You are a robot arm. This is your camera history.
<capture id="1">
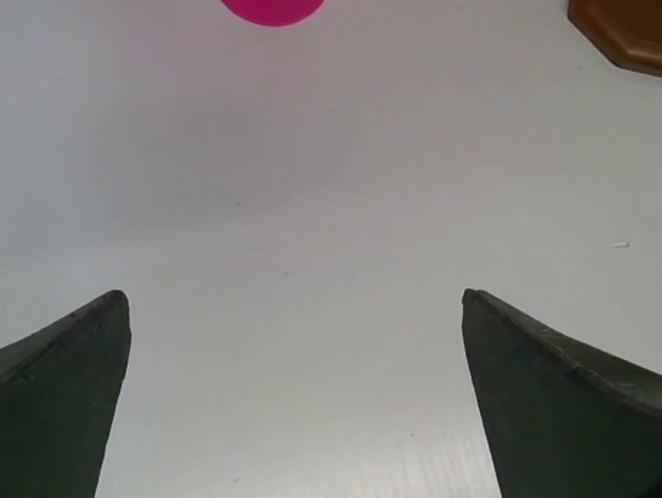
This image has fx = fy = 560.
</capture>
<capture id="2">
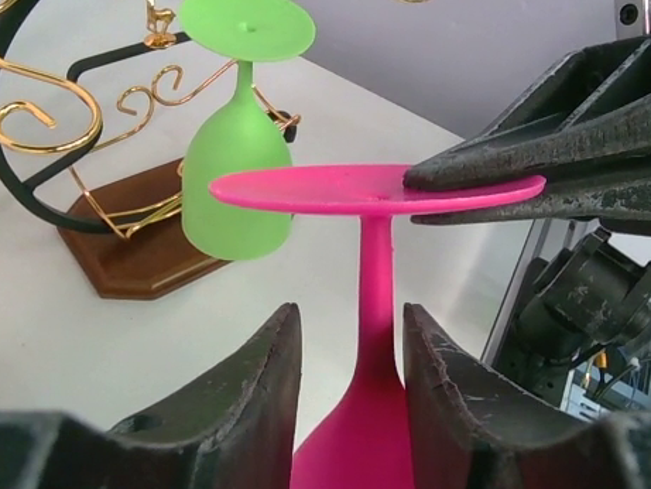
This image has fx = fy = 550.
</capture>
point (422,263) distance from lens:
58 cm
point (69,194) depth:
56 cm
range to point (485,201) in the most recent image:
12 cm
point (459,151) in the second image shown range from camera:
13 cm
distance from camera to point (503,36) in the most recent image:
67 cm
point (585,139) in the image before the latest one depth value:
35 cm
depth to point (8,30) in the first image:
31 cm
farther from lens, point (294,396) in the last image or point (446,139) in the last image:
point (446,139) in the last image
